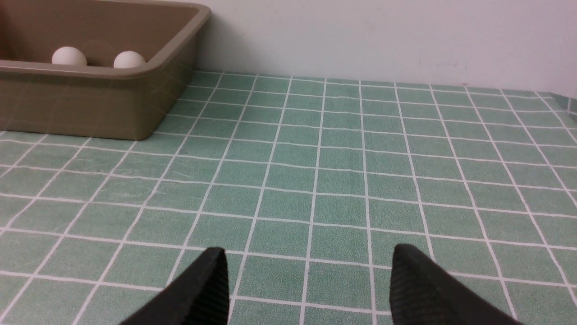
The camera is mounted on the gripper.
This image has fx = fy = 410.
Work out which of the spot at pixel (410,291) and the spot at pixel (399,141) is closer to the camera.
The spot at pixel (410,291)

The box @ (90,108) closer than 200 mm to the lens? (yes/no)
No

How much is the distance from the spot at pixel (559,131) to the box @ (90,108)? A rough figure will do.
515 mm

Can you tell how far the spot at pixel (92,23) is from the camera? A rough figure will do.
539 mm

How far is the spot at pixel (214,170) from me, looking through this camera? A rough figure will do.
397 mm

At what distance from the camera does the spot at pixel (440,162) appear? A rough figure will do.
422 mm

